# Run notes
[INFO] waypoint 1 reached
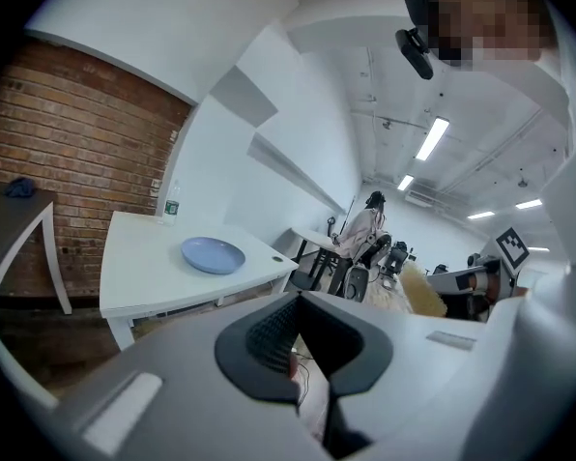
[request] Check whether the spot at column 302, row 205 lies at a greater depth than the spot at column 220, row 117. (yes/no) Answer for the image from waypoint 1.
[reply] yes
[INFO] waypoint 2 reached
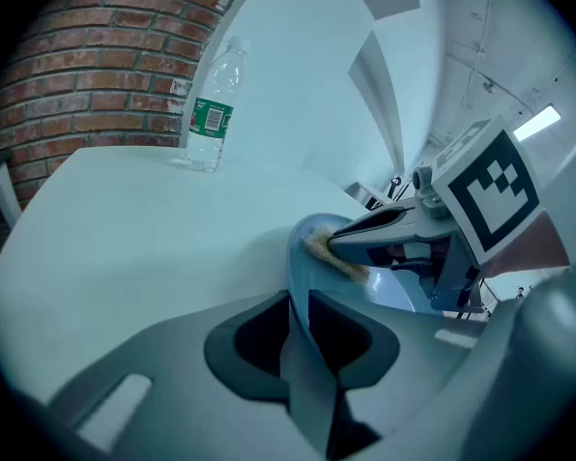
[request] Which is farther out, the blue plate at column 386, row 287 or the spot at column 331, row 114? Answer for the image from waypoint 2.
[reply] the spot at column 331, row 114
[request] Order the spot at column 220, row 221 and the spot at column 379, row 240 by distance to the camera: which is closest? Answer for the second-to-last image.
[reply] the spot at column 220, row 221
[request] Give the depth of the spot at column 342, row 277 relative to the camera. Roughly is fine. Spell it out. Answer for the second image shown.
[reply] seventeen centimetres
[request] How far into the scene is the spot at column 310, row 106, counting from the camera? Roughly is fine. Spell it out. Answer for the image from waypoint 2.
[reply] thirty-nine centimetres
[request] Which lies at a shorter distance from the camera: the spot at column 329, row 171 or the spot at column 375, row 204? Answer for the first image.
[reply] the spot at column 375, row 204
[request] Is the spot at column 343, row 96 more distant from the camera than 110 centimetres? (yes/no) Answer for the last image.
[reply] no
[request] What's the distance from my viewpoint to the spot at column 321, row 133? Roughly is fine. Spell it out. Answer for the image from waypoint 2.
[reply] seventy-four centimetres
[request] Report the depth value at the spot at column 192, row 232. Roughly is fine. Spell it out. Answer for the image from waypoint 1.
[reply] sixty-seven centimetres
